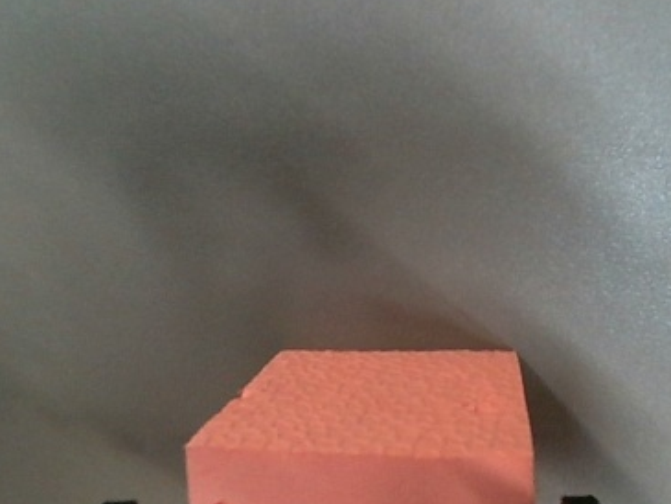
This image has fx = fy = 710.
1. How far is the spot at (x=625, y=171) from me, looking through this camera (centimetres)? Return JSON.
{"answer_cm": 15.3}
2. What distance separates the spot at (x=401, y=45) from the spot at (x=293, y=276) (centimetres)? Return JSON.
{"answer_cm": 6.0}
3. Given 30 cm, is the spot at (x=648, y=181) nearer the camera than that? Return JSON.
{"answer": true}
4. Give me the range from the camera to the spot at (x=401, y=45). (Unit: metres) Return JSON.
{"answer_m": 0.159}
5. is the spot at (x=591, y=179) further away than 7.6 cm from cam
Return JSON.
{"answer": true}
